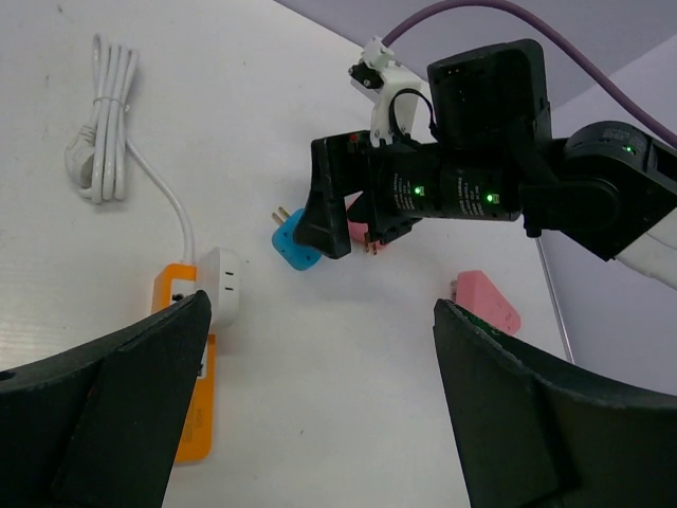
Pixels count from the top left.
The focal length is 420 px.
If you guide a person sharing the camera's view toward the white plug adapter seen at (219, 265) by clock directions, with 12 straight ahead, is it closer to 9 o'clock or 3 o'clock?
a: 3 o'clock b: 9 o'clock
b
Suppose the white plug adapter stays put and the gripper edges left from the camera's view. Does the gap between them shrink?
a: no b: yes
b
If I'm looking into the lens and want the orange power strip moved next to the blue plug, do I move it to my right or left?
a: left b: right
a
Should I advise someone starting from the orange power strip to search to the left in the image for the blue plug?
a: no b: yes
a
